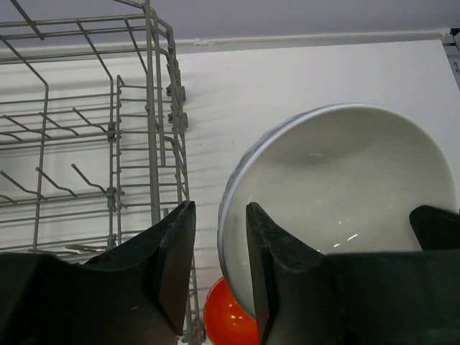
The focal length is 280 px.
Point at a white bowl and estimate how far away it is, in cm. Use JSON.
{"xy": [341, 174], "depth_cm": 16.8}
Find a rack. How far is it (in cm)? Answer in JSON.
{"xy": [126, 121], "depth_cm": 46.6}
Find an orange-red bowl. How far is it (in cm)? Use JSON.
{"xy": [228, 326], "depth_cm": 38.2}
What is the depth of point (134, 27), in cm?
38.5
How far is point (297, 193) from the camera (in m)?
0.173
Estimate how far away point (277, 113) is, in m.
0.508
